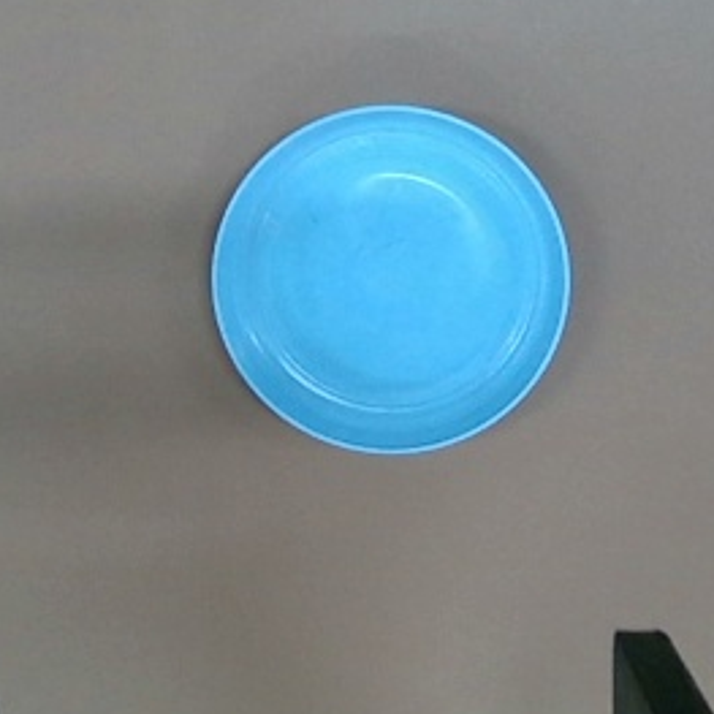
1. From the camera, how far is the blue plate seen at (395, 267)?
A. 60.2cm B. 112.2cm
A.
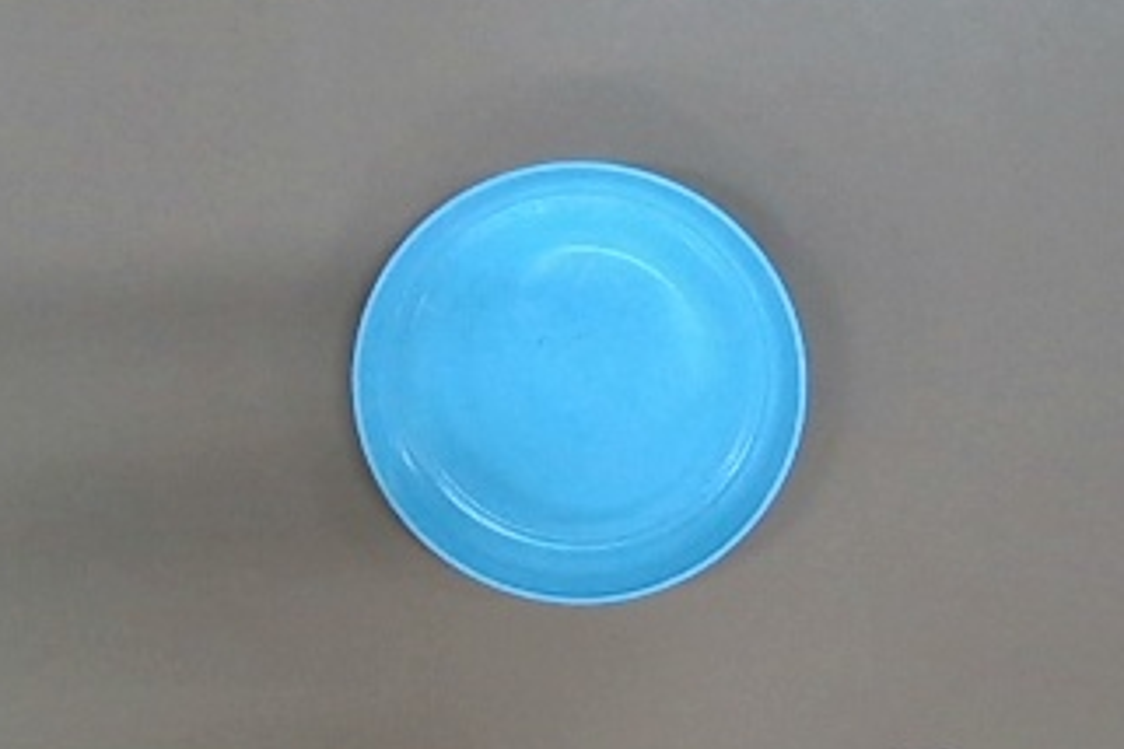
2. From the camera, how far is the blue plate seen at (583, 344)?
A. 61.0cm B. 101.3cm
A.
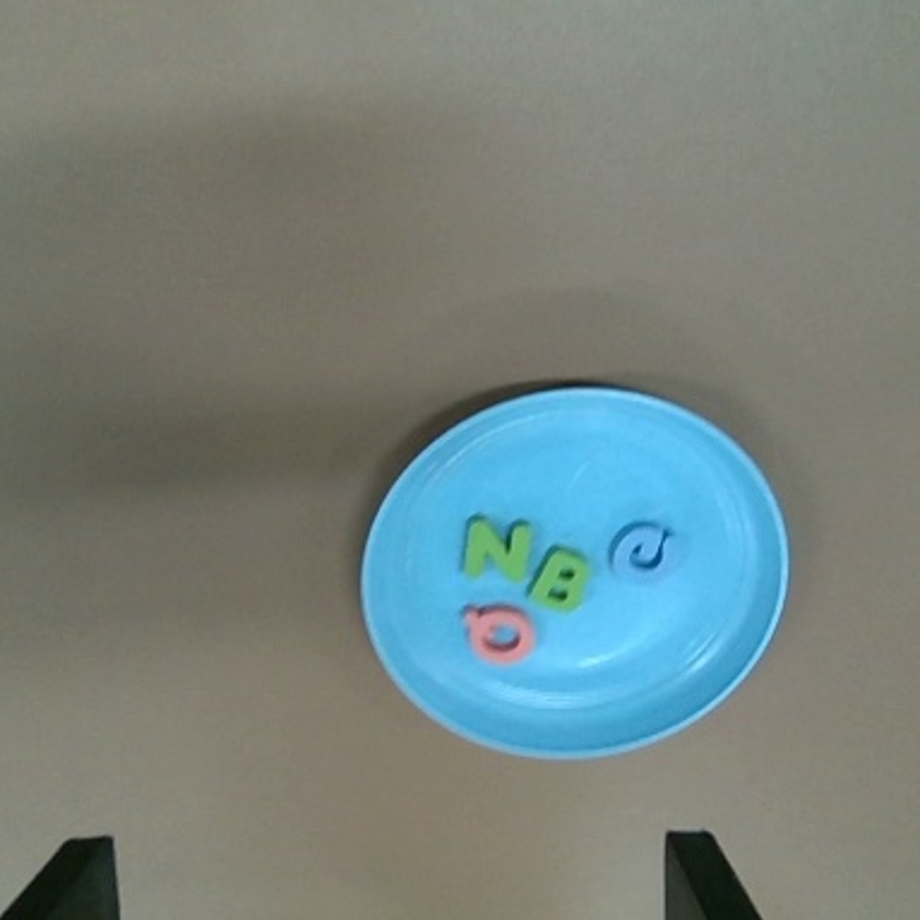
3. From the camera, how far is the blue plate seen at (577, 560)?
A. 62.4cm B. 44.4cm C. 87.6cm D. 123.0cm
B.
